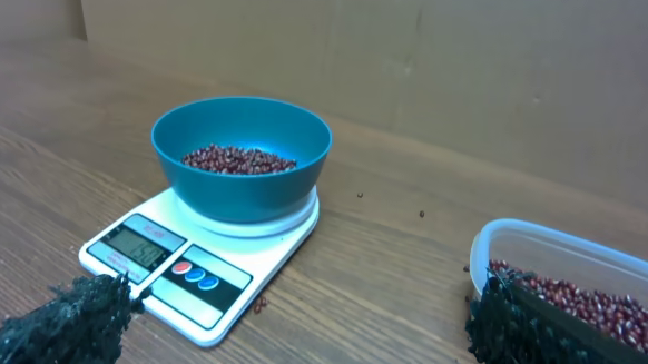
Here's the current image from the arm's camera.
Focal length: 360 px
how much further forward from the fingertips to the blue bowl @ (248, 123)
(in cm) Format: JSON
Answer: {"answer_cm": 33.1}
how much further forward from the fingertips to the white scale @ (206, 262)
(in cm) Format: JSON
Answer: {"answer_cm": 17.1}
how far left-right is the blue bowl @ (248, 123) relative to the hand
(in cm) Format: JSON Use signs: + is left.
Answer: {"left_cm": 7.0}
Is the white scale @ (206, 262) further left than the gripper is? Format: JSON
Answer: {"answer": true}
